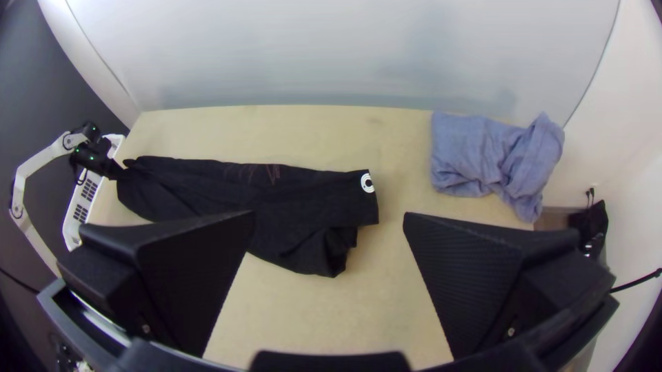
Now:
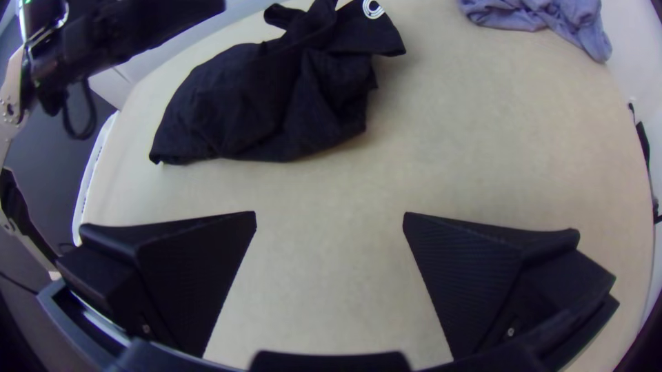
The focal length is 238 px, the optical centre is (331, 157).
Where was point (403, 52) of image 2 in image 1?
[377, 223]
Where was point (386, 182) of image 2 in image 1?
[354, 294]
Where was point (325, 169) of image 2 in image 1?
[322, 280]
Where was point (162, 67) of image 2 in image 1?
[174, 114]
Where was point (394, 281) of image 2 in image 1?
[352, 338]
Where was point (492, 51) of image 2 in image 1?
hidden
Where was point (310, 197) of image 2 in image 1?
[313, 294]
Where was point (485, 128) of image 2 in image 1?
[413, 273]
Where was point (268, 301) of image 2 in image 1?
[285, 342]
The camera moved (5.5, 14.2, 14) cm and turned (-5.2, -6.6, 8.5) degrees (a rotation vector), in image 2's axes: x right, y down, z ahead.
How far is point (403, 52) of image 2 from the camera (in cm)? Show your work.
Same point in image 1: (377, 223)
Lens distortion: too large to triangulate
Depth by eye ~ 18.3 cm
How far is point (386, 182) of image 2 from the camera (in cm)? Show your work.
Same point in image 1: (354, 294)
Lens distortion: too large to triangulate
Depth by eye ~ 16.9 cm
